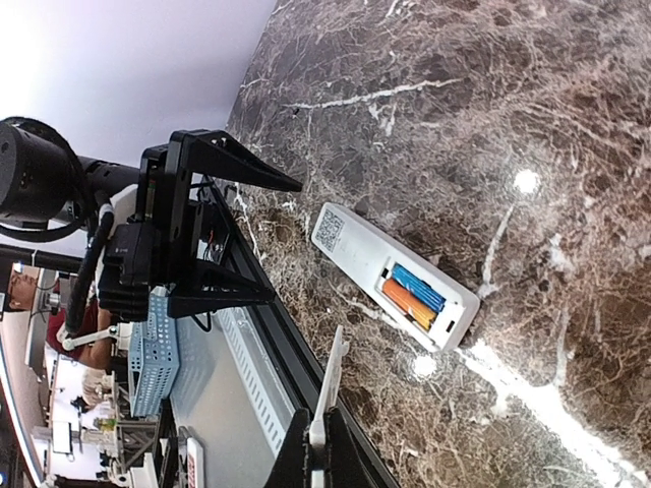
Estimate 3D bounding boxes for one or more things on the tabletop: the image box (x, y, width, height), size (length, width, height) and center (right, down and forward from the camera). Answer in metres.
white remote control: [311, 203, 169, 148]; [0.143, 0.038, 0.021]; [0.039, 0.014, 0.222] m

